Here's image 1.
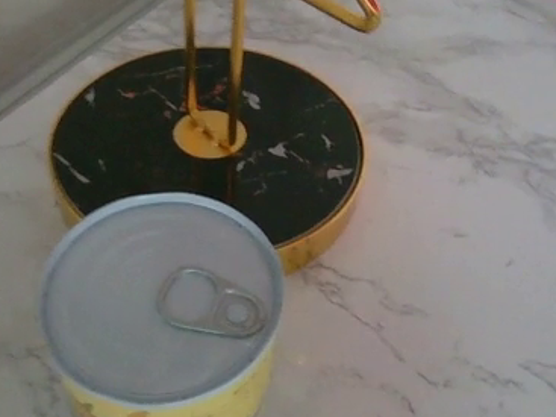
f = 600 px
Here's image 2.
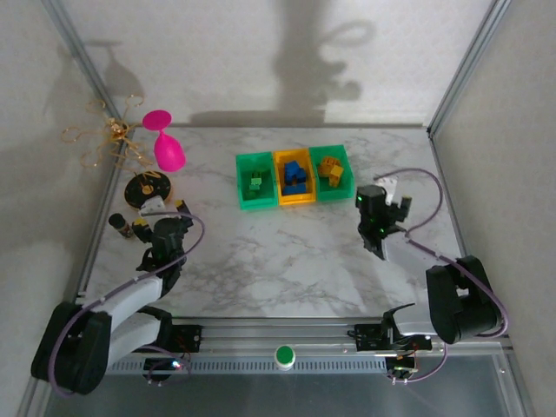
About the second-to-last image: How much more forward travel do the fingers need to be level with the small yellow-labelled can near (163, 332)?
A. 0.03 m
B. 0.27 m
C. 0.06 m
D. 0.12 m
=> C
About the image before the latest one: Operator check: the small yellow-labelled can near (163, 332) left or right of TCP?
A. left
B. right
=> A
